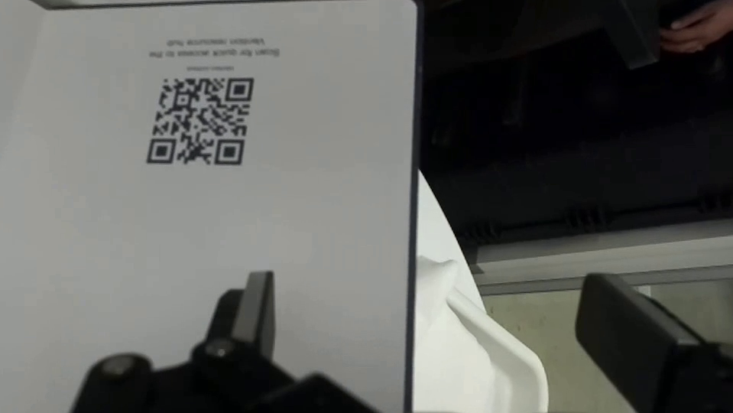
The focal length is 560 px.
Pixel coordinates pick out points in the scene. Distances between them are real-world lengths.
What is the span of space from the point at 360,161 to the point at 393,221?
24 millimetres

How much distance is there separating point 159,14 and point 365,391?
0.161m

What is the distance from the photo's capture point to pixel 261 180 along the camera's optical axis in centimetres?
19.1

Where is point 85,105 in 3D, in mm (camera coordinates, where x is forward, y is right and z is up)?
(205, -106, 38)

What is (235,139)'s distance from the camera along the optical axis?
19.7 centimetres

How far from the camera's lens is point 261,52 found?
20.7cm

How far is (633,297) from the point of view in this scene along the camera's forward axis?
14.5 centimetres

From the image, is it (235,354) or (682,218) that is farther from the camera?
(682,218)

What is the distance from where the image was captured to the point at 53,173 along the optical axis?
0.196m

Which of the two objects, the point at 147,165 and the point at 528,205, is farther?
the point at 528,205

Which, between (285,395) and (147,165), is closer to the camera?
(285,395)

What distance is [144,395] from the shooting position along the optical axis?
0.096 meters

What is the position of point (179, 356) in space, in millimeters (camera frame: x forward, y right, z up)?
(173, -60, -48)

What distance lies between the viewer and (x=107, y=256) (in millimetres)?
185

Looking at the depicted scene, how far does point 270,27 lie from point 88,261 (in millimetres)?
107

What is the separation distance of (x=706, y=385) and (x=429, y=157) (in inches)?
58.64

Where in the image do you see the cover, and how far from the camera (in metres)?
(288, 211), 0.186 metres

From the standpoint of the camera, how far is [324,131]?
0.195 m
